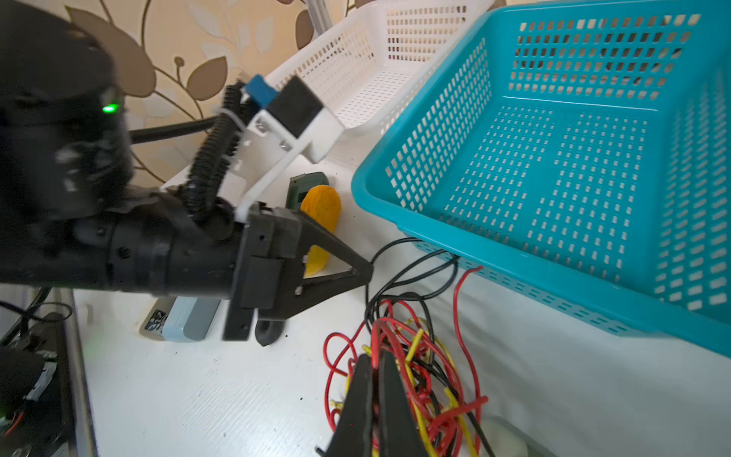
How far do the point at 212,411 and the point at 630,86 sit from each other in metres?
0.570

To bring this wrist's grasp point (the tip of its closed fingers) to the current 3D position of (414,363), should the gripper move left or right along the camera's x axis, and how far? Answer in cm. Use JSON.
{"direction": "right", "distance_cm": 3.0}

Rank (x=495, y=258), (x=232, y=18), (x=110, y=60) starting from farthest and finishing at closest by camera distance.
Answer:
(x=232, y=18) → (x=495, y=258) → (x=110, y=60)

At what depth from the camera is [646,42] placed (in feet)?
0.931

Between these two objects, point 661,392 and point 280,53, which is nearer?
point 661,392

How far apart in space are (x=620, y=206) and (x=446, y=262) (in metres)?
0.180

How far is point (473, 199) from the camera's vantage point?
0.303 metres

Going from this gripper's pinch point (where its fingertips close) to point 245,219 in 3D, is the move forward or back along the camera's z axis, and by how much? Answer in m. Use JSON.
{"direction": "forward", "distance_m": 0.057}

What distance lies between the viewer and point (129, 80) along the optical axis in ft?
1.569

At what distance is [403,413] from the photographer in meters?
0.063

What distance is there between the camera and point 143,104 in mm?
505

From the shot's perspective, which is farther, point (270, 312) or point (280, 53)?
point (280, 53)

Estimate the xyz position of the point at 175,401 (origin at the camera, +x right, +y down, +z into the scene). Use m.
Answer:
(-0.201, 0.170, 0.258)

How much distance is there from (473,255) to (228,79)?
2.233 ft

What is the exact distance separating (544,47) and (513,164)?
0.516 feet

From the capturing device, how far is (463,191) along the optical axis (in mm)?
317

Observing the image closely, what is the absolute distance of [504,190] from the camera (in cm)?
30.0

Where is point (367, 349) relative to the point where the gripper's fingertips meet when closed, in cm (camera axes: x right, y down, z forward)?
(-0.5, 5.7, 13.5)

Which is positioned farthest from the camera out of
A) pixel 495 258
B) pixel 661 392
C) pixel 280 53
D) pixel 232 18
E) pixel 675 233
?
pixel 280 53

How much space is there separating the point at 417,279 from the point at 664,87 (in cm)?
35.2

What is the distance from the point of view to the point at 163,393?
266 millimetres

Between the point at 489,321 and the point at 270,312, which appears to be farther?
the point at 489,321

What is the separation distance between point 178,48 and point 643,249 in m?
0.775

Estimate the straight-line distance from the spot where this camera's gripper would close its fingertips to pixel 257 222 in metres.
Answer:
0.086

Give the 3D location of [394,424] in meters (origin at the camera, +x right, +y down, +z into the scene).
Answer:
(0.005, 0.045, 0.061)

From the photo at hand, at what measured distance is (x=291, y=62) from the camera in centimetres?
42.7

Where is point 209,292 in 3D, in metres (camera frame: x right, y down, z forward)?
(-0.097, 0.039, 0.149)
